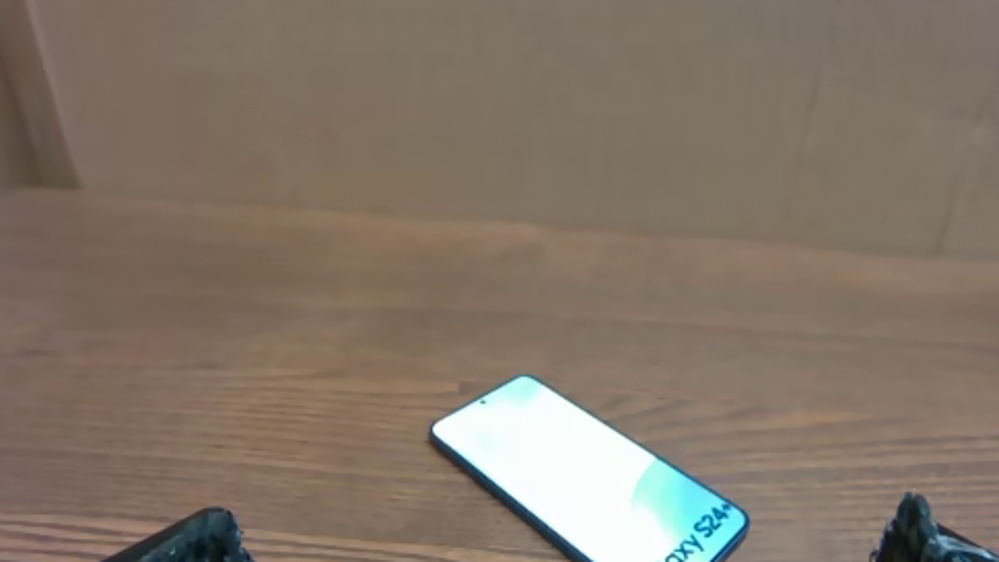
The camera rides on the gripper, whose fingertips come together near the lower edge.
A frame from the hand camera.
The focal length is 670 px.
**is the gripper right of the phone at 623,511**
No

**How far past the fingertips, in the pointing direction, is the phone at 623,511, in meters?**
0.169 meters

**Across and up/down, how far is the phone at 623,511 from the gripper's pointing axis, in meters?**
0.024 meters to the right, 0.151 meters down

